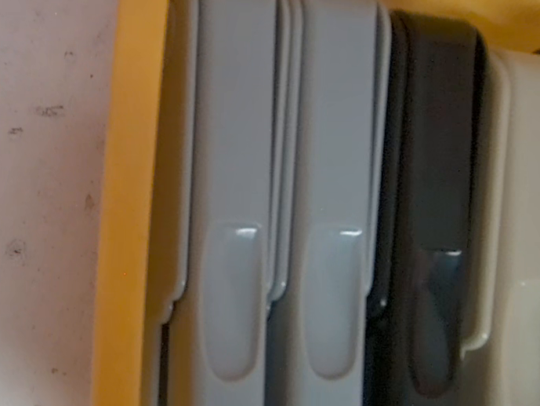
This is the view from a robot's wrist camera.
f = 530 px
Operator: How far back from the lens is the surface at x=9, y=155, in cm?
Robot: Somewhere near 13.4 cm.
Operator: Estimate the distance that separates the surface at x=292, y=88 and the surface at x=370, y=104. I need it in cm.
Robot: Straight line: 2.0 cm.
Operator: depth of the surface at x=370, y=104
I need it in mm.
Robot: I'd estimate 147 mm.
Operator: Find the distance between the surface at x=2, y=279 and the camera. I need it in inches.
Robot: Around 5.2 in.
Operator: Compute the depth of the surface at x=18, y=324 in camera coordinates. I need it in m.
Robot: 0.134 m, roughly.
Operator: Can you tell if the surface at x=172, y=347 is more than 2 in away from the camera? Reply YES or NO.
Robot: YES
